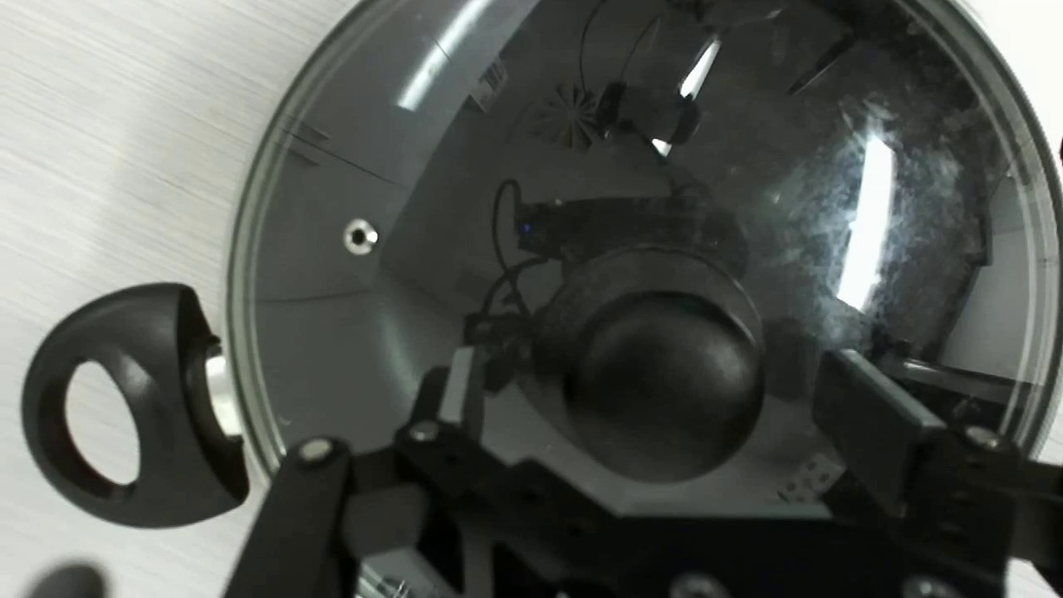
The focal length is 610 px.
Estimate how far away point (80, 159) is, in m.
0.293
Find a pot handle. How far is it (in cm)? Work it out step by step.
Position in the image: (138, 330)
Edges: (100, 298), (152, 526)
Apparent size = √((152 - 100)² + (526 - 298)²) = 234 px
Real size ≈ 8.4 cm
Distance from the camera = focal length × real size / apparent size = 610 × 8.4 / 234 = 21.9 cm
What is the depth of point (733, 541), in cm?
9.0
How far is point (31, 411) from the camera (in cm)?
20.6
